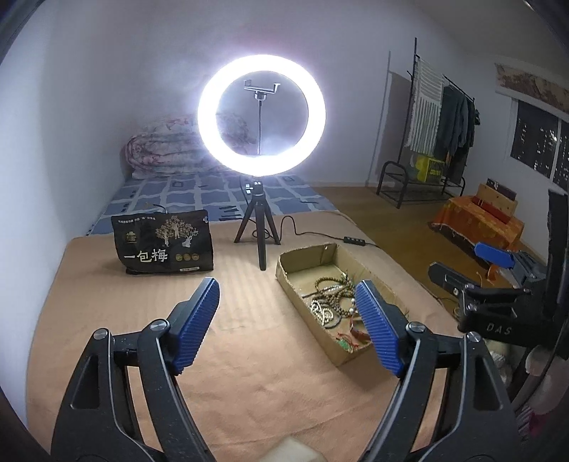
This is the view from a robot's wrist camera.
Operator: which of point (180, 300) and point (286, 92) does the camera see from farther away
A) point (180, 300)
B) point (286, 92)
Robot: B) point (286, 92)
Operator: which of point (376, 211) and point (303, 321) does the camera see from farther away
A) point (303, 321)
B) point (376, 211)
Robot: B) point (376, 211)
Operator: which of point (160, 199) and point (432, 65) does the camera see from farther away
A) point (160, 199)
B) point (432, 65)
Robot: B) point (432, 65)
Operator: Estimate how far from the lens point (119, 280) is.
A) 396 millimeters
B) 269 millimeters
Robot: A) 396 millimeters
